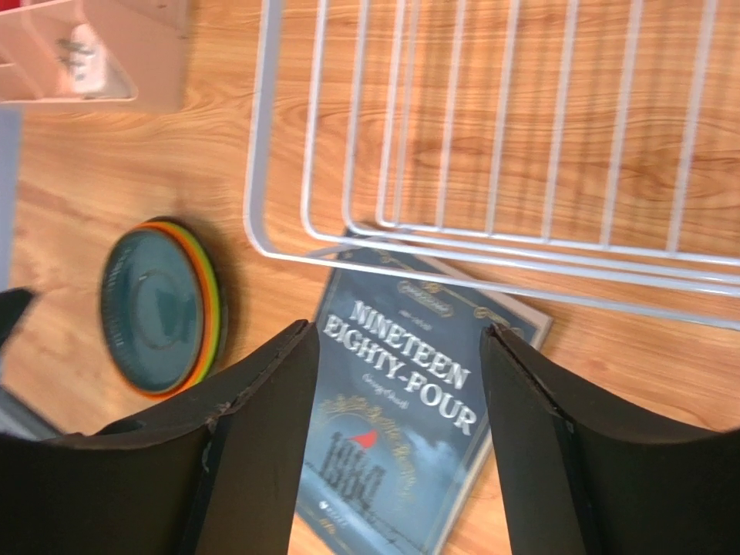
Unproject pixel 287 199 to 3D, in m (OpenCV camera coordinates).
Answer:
(-0.062, -0.060, 0.383)

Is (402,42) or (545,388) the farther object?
(402,42)

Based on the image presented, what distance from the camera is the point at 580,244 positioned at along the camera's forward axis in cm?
26.3

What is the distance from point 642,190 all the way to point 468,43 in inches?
5.35

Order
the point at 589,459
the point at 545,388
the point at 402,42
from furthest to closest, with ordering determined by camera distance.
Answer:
the point at 402,42
the point at 545,388
the point at 589,459

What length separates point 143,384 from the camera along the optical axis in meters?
0.437

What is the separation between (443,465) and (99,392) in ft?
1.363

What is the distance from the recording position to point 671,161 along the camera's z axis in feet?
0.782

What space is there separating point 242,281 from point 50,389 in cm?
35.6

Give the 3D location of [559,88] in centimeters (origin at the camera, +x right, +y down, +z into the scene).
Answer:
(10.5, -10.5, 26.9)

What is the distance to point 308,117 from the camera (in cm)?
36.9

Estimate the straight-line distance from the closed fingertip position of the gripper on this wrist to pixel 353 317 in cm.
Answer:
18.2

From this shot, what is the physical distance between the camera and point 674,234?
0.239 meters

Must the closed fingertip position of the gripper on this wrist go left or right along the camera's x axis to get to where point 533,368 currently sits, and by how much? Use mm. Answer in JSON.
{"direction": "right", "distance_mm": 26}

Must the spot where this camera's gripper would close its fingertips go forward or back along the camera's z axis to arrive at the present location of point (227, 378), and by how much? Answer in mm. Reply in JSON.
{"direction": "back", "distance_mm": 46}

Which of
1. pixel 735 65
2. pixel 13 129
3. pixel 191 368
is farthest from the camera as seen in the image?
pixel 13 129

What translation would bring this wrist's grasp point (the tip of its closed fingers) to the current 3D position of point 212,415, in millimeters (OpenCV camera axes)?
(-33, 6, -67)

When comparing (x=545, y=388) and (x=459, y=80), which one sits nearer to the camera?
(x=545, y=388)

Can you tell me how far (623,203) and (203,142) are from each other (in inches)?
13.40

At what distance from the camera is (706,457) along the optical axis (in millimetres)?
40

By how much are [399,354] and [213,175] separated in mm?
235

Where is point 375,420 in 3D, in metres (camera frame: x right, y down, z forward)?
(0.004, 0.092, 0.320)

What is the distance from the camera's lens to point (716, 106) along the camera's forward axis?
22.7 cm

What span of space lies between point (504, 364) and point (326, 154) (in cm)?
28.0

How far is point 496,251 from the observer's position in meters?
0.290

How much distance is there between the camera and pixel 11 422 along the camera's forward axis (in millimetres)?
652

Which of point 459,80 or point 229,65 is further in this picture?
point 229,65
